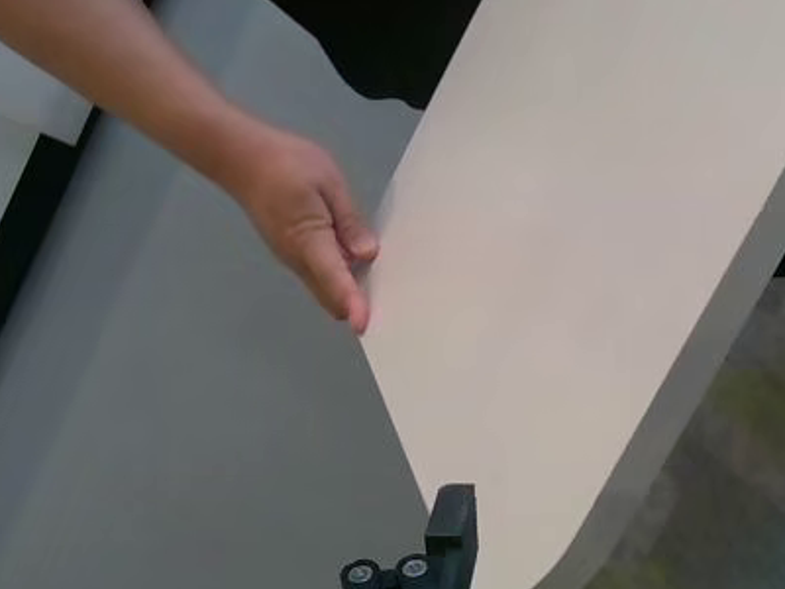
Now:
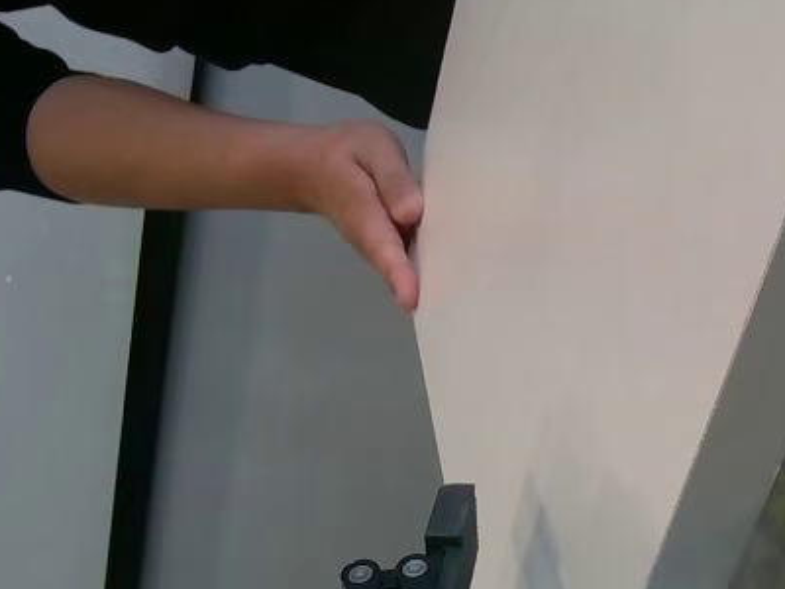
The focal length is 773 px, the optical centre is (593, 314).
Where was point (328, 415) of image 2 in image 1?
[149, 462]
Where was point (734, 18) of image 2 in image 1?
[707, 148]
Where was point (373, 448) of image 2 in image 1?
[189, 505]
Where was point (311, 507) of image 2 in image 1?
[102, 561]
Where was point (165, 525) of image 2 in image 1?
out of view
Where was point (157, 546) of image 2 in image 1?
out of view
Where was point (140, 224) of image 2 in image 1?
out of view
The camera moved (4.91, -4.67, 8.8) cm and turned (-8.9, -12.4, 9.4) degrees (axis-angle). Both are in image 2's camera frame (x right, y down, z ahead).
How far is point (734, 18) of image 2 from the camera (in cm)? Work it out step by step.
Same point in image 1: (707, 148)
Lens distortion: small
Without the rotation = (707, 148) rotated by (8.9, 12.4, -9.4) degrees = (853, -30)
Disparity in x = 853 - 734 = 119 px
Pixels from centre = 853 - 593 = 260 px
Depth = (focal length × move right - pixels from centre × move ahead) / disparity = (773 × 4.91 - 260 × 8.8) / 119 = (3795.43 - 2288) / 119 = 1507.43 / 119 = 12.7 cm
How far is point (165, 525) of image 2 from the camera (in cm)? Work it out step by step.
Same point in image 1: out of view, so can't triangulate
Estimated depth ≈ 133.3 cm
